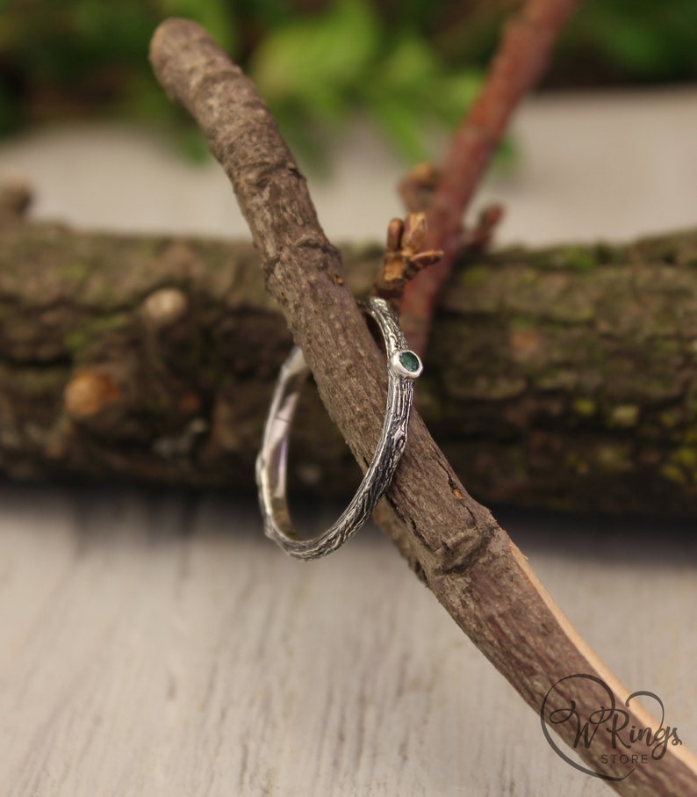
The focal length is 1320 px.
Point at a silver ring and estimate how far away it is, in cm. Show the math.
Pixel: (381, 460)
Endpoints: (281, 546), (398, 322)
Size in the image = √((398 - 281)² + (546 - 322)²) = 253 px
True size ≈ 1.9 cm
Distance = focal length · true size / size in the image = 1320 · 1.9 / 253 = 9.9 cm
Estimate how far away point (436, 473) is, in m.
0.095
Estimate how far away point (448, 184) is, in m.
0.132
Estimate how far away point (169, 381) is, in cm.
12.3
